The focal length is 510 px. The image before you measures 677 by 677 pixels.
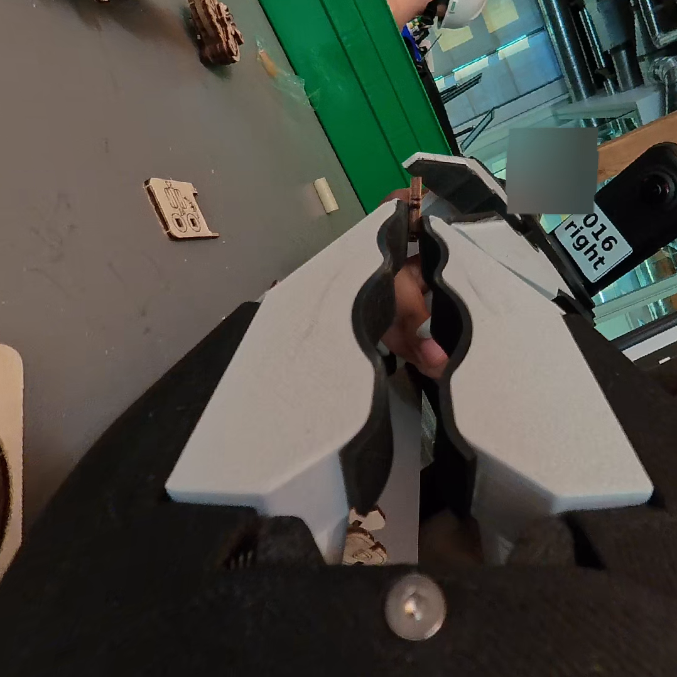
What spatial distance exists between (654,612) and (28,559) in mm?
68

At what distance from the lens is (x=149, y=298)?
159mm

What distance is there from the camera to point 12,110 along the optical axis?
0.450 ft

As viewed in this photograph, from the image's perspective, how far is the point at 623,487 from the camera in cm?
6.4

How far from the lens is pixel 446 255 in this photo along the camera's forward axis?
109mm

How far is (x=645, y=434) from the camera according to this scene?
0.223 feet

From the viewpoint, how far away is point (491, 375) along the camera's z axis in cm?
8.0

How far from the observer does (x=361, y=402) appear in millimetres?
79

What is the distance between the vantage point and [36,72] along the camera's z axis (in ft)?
0.489

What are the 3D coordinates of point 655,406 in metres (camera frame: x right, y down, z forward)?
(0.048, 0.010, 0.071)

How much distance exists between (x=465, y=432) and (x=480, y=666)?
0.029 m

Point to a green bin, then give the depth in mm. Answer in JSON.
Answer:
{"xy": [342, 63], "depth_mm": 428}

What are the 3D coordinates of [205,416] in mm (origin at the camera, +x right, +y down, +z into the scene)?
(-18, 10, 81)
